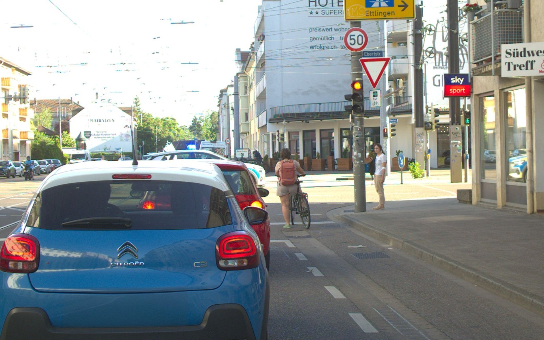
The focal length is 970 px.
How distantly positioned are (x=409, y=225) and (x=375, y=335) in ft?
33.1

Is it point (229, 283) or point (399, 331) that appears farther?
point (399, 331)

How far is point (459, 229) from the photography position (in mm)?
16891

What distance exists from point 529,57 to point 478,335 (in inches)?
415

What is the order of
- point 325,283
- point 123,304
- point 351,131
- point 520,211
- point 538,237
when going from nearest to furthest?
1. point 123,304
2. point 325,283
3. point 538,237
4. point 520,211
5. point 351,131

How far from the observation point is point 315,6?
73953 mm

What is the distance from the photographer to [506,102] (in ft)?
69.2

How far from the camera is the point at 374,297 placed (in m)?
10.7

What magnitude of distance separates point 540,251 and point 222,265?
8284 mm

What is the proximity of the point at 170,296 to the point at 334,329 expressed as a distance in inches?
133

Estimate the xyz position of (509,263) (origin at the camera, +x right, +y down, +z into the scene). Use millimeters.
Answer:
(2968, 1197, 12035)

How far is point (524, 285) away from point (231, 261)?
5198 mm

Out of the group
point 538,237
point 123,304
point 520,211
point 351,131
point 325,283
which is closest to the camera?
point 123,304

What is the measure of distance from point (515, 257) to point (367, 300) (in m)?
2.92

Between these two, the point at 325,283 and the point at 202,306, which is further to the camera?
the point at 325,283

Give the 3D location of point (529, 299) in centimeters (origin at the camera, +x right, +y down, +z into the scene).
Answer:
(251, 128, 940)

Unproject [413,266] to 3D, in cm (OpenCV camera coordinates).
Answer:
(194, 134, 1315)

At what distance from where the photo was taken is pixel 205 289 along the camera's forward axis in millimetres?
5598

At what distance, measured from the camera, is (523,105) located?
21.0 m

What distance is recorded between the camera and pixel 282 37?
7405cm

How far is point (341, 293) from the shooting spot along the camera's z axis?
425 inches

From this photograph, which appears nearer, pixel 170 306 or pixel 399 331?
pixel 170 306

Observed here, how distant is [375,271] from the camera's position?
12.7 m
